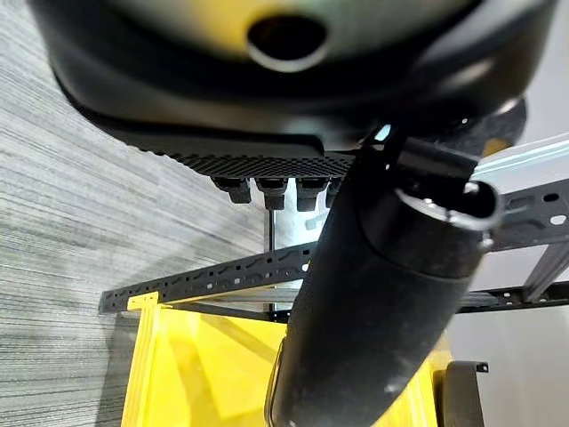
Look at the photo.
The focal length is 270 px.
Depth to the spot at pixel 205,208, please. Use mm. 882mm.
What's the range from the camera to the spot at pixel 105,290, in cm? 56.4cm.
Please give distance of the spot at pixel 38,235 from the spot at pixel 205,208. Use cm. 43.4cm.
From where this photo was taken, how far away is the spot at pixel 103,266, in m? 0.574m.
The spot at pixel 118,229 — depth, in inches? 24.4in.
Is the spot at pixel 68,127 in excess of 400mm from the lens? Yep.
